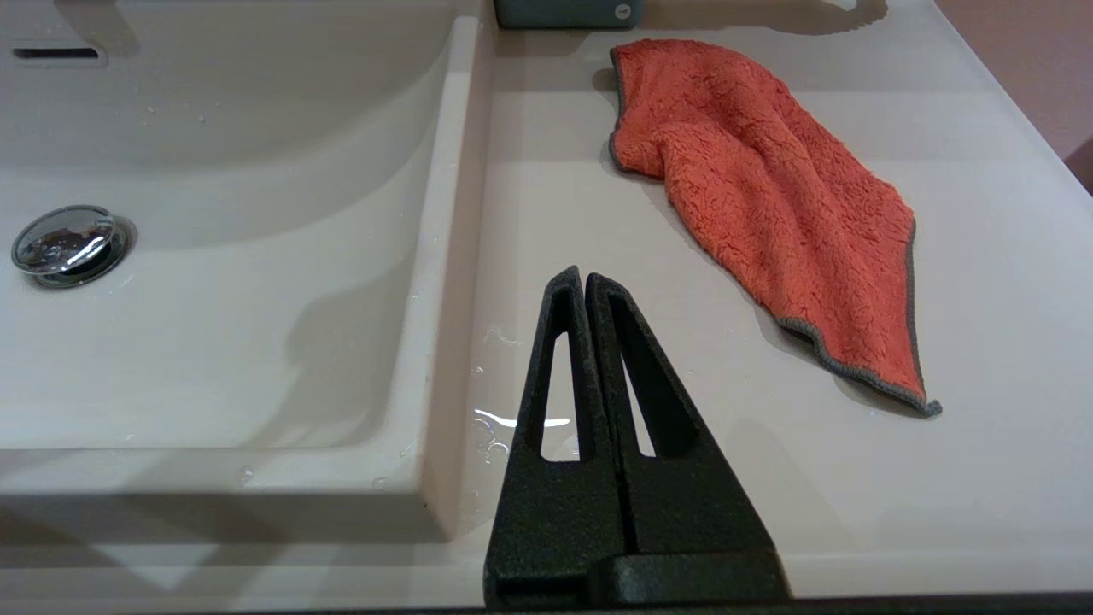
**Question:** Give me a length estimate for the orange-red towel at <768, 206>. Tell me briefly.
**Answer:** Measured end to end, the orange-red towel at <768, 206> is approximately 24.8 cm.

